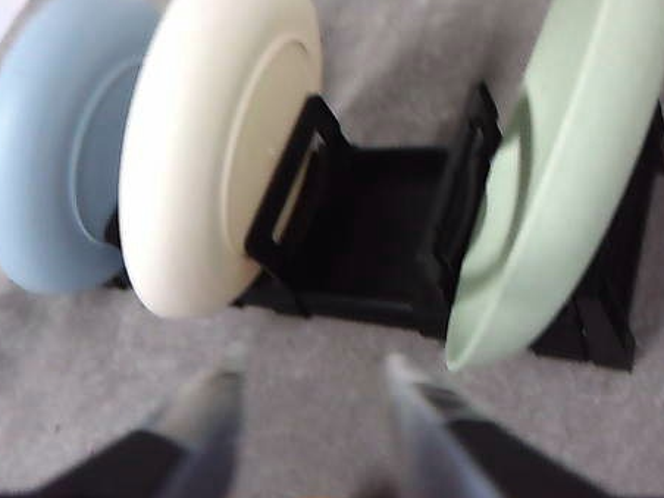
What's the depth of the plate rack seen at column 379, row 235 in this frame? Reply in plain English.
Answer:
From the viewpoint of this photo, the plate rack seen at column 379, row 235 is 395 millimetres away.
What is the depth value of the blue plate seen at column 43, row 182? Reply in plain English.
Answer:
The distance between the camera and the blue plate seen at column 43, row 182 comes out to 360 millimetres.
How much is the distance from the plate rack seen at column 379, row 235 to the blue plate seen at column 43, row 182? Reply in plain English.
Answer:
The distance from the plate rack seen at column 379, row 235 to the blue plate seen at column 43, row 182 is 192 millimetres.
Find the distance between point column 166, row 127 and the camera. Reply in plain English.
Answer:
Seen from the camera, point column 166, row 127 lies at a depth of 258 millimetres.
Is point column 187, row 363 nearer to the point the photo was taken from than point column 435, row 397? True or false?
Answer:
False.
